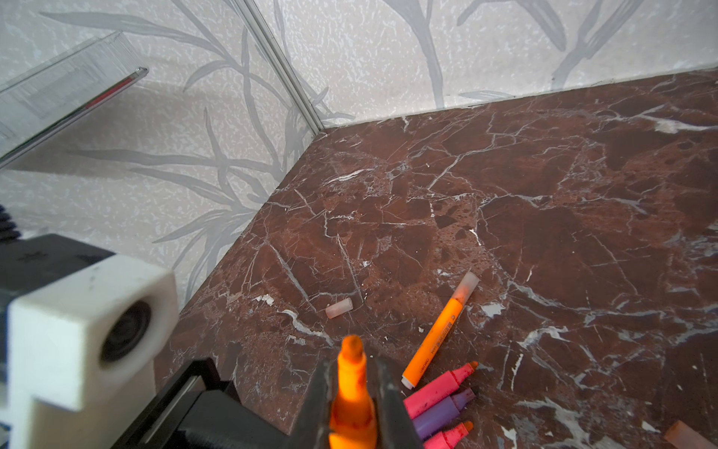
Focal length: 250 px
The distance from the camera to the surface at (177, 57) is 0.53 m.
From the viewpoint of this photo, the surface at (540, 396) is 0.21 m away.
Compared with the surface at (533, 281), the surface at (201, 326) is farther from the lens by 0.21 m.
